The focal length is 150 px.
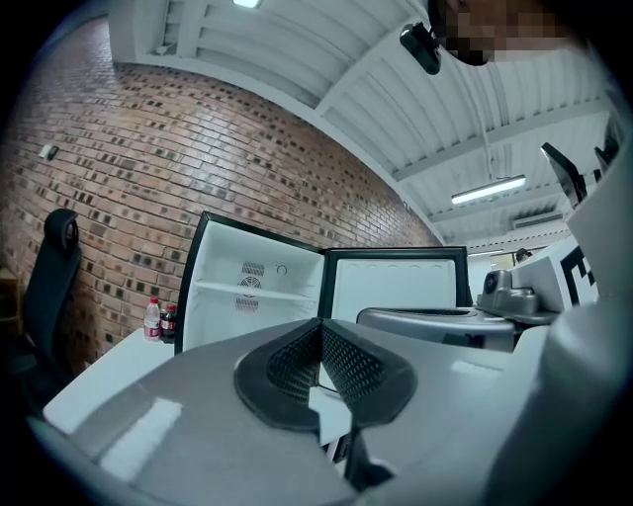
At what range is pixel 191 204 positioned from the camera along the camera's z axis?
22.79 inches

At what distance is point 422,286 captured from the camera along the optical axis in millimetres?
333

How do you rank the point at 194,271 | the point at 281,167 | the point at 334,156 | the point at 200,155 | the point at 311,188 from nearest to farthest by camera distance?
the point at 194,271
the point at 200,155
the point at 281,167
the point at 311,188
the point at 334,156

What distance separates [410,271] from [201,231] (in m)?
0.54

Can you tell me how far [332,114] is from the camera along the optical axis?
4.350 ft

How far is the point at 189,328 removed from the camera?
0.26 m

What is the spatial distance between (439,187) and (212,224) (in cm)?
316.4

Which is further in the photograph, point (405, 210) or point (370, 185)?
point (405, 210)

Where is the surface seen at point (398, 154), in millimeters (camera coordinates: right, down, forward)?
(1131, -1340, 1729)

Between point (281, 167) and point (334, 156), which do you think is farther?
point (334, 156)

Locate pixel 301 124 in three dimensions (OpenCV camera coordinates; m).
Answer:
(-0.139, -1.086, 1.051)

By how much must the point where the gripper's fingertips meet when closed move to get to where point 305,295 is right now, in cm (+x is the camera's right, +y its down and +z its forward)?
(-5.2, 11.5, 41.6)

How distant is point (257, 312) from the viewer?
540 millimetres

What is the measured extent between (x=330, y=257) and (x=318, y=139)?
1.20 metres

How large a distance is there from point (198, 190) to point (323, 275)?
2.421ft

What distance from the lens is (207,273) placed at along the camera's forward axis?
436mm

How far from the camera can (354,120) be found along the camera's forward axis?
1376mm

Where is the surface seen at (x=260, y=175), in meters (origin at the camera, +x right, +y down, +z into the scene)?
(-0.340, -0.449, 0.808)

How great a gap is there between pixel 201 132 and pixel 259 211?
0.63 m

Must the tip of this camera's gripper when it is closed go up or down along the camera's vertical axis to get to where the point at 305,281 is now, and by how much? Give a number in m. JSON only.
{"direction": "down", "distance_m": 0.066}

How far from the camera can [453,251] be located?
314 mm

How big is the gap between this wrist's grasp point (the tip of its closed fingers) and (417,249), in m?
0.37

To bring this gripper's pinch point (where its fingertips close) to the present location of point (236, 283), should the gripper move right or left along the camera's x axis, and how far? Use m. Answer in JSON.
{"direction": "left", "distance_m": 0.309}

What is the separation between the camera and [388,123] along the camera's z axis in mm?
1322

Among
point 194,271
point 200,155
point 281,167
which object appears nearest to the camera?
point 194,271

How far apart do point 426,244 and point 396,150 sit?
1.75m

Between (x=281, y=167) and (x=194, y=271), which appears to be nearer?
(x=194, y=271)
